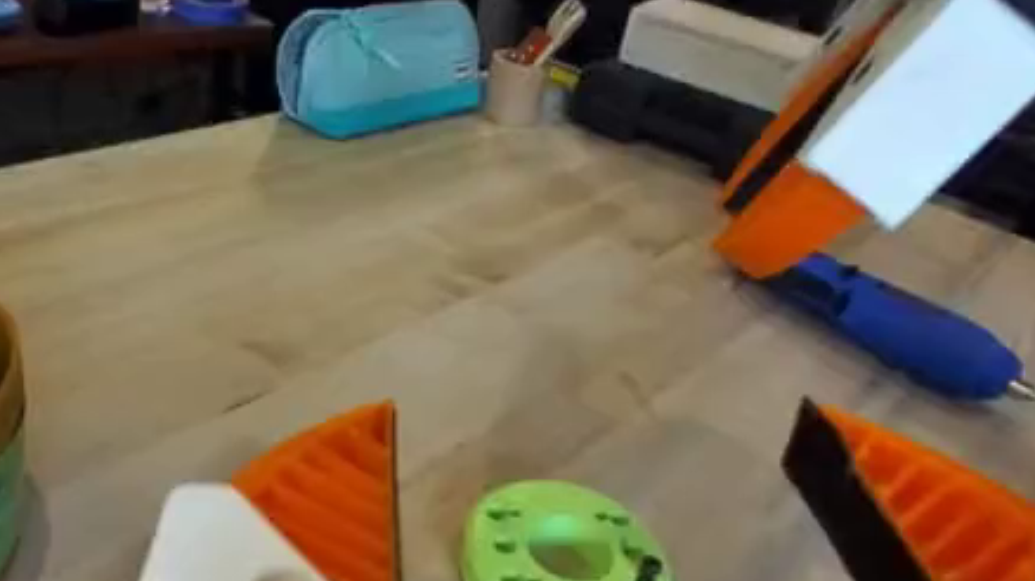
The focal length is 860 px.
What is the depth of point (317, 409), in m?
0.453
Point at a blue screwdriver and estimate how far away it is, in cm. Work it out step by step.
Position in the image: (894, 329)
Endpoints: (884, 364), (917, 296)
Size in pixels = √((917 - 884)² + (364 - 296)²) = 76 px
Physical size ≈ 4.9 cm
Distance from the camera = focal length × physical size / size in pixels = 860 × 4.9 / 76 = 55.4 cm
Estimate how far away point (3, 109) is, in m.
2.461
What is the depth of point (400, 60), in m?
0.778
